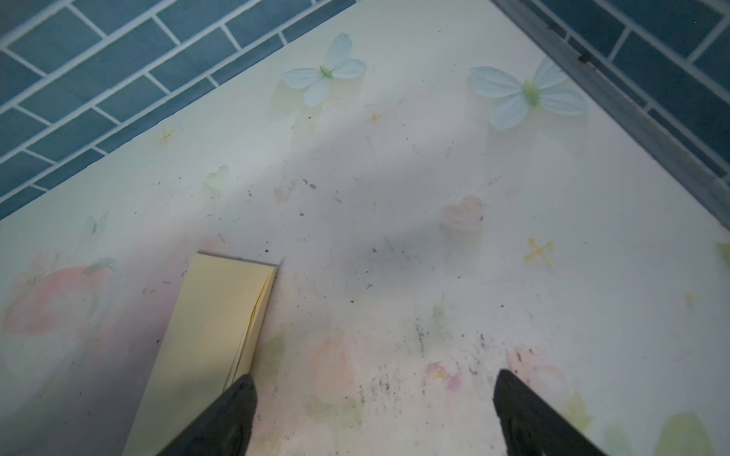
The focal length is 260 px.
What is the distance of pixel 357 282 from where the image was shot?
24.4 cm

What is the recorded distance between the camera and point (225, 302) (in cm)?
27.1

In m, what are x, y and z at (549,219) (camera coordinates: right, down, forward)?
(0.154, -0.016, 0.222)

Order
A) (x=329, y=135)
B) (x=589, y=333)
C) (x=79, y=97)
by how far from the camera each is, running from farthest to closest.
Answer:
1. (x=79, y=97)
2. (x=329, y=135)
3. (x=589, y=333)

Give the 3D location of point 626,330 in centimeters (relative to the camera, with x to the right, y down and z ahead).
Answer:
(18.6, 6.2, 18.7)

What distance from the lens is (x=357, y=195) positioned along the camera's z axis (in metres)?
0.273

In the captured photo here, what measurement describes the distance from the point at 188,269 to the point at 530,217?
0.362 metres

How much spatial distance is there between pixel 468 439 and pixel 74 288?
48.3 cm

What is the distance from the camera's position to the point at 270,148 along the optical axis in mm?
323

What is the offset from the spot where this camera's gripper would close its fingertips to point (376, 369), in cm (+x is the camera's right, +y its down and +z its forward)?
(0.6, 5.3, 12.4)

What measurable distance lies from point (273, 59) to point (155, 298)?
33.4 cm

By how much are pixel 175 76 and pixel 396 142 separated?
13.85 inches

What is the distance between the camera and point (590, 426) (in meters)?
0.176

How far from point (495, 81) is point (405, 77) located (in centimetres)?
9.9

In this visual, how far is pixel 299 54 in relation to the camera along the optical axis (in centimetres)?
36.3

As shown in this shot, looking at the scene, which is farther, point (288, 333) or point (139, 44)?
point (139, 44)

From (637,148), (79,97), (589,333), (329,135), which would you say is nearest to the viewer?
(589,333)

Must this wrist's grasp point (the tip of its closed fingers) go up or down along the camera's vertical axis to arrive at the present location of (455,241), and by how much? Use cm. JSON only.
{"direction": "up", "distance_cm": 4.8}

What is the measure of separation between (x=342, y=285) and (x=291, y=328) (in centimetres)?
6.3

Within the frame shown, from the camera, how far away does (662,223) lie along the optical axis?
7.97 inches

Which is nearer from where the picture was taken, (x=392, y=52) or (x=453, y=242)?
(x=453, y=242)

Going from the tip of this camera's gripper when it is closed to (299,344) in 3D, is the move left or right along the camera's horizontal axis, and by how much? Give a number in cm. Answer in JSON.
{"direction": "left", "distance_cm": 6.6}

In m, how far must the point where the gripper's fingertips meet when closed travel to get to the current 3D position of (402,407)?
0.137

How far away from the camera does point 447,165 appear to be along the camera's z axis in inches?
10.21

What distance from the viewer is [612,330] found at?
189 millimetres

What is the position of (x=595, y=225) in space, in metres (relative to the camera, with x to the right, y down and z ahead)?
(0.186, -0.011, 0.213)

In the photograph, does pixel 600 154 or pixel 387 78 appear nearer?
pixel 600 154
